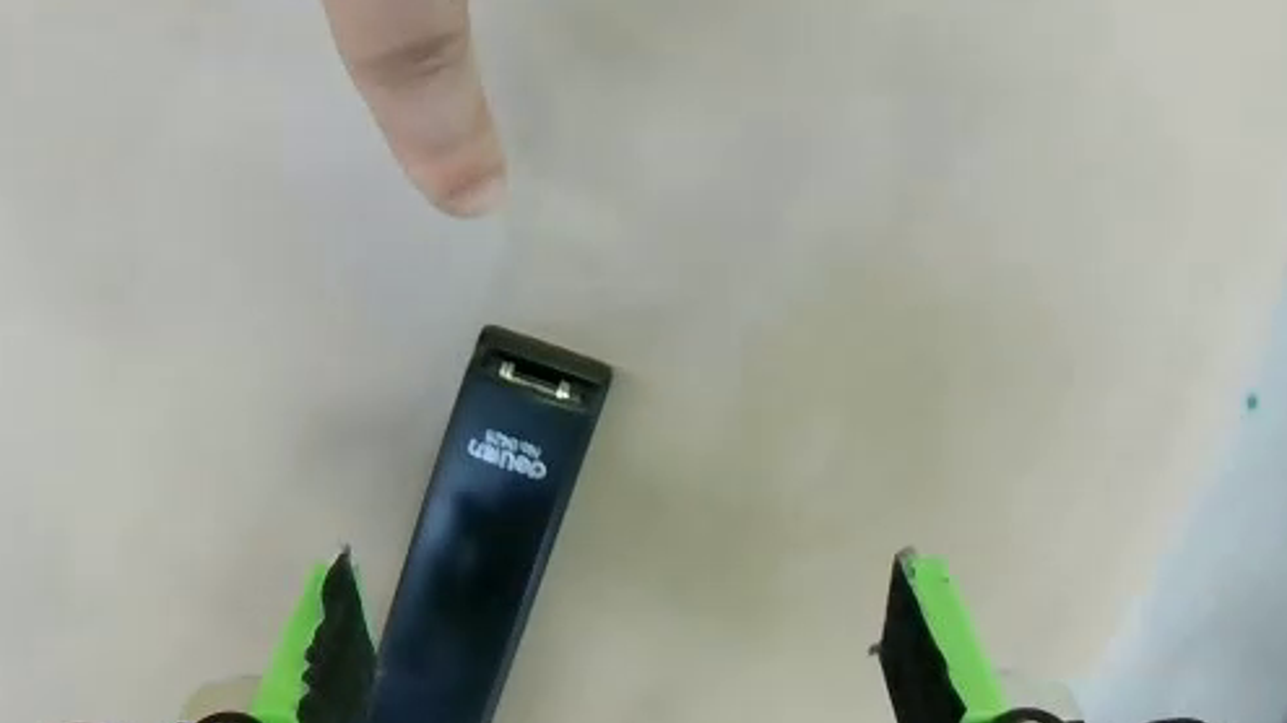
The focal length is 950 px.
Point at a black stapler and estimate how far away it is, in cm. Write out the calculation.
Pixel: (466, 589)
Edge pixels: (404, 570), (528, 611)
Apparent size = √((528 - 404)² + (611 - 570)²) = 131 px
Actual size ≈ 2.7 cm
Distance from the camera = focal length · actual size / apparent size = 950 · 2.7 / 131 = 19.6 cm
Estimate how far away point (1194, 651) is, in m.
1.232
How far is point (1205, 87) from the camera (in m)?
0.204
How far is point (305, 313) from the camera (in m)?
0.224
